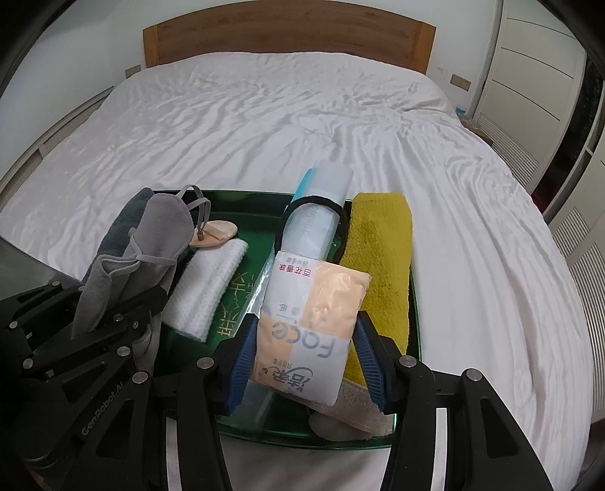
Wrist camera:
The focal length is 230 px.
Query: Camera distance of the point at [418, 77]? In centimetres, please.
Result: 76.6 centimetres
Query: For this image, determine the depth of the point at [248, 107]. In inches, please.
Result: 20.1 inches
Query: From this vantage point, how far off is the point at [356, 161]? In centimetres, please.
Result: 36.0 centimetres
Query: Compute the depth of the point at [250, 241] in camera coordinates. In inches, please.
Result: 9.9 inches
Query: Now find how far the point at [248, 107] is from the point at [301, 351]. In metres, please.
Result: 0.611 metres
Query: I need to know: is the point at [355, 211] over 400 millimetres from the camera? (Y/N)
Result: N
